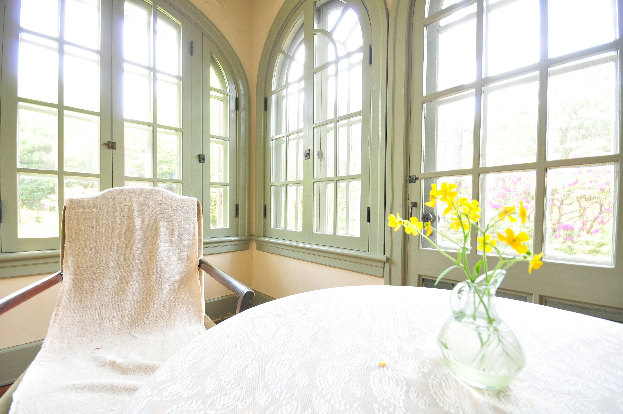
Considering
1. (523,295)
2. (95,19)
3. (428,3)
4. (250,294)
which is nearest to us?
(250,294)

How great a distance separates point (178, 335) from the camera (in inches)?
41.2

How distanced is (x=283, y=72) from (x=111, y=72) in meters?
1.21

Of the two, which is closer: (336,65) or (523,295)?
(523,295)

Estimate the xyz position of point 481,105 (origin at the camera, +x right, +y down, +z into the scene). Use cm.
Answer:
(79, -47, 123)

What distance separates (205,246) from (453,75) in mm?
1988

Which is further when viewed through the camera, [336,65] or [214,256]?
[214,256]

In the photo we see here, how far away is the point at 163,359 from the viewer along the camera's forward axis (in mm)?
898

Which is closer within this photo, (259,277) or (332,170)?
(332,170)

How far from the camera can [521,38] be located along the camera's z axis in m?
1.15

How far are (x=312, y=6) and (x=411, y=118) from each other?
122 cm

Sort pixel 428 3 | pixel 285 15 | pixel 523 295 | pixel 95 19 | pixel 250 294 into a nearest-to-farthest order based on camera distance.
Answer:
pixel 250 294
pixel 523 295
pixel 428 3
pixel 95 19
pixel 285 15

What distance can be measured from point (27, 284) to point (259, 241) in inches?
56.0

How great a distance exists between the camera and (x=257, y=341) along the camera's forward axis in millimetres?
545

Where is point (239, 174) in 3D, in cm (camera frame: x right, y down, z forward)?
(-64, -29, 236)

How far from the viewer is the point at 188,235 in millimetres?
1290

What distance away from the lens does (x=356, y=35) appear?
1723mm

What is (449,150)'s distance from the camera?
137cm

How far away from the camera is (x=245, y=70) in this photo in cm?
239

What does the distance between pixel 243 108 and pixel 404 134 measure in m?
1.53

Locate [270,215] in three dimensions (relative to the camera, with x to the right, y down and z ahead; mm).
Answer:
(-353, 74, 2309)

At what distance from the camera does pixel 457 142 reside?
4.39ft

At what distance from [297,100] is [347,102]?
0.54 meters
